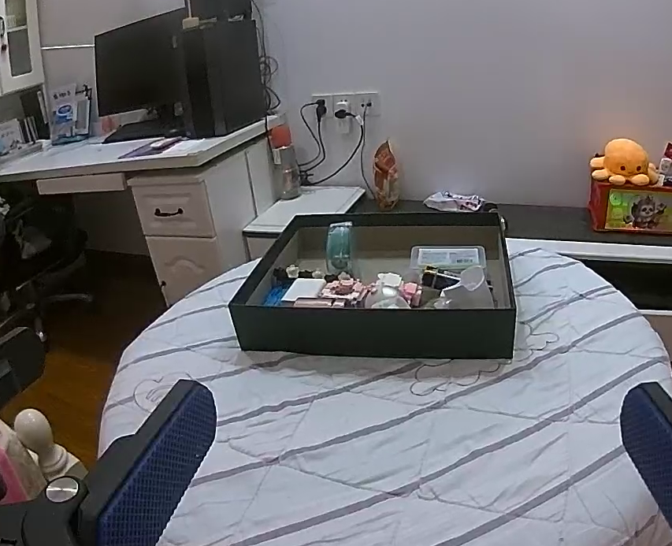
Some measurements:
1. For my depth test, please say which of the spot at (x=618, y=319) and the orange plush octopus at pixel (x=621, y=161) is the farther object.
the orange plush octopus at pixel (x=621, y=161)
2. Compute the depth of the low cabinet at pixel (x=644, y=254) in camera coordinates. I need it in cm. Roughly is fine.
about 117 centimeters
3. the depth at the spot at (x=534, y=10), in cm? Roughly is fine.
about 128 centimeters
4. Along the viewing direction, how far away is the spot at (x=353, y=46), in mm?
about 1545 millimeters
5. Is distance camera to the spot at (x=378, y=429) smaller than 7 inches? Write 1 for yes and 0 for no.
0
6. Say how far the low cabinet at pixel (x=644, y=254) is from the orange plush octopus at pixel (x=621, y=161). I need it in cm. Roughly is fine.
about 28 centimeters
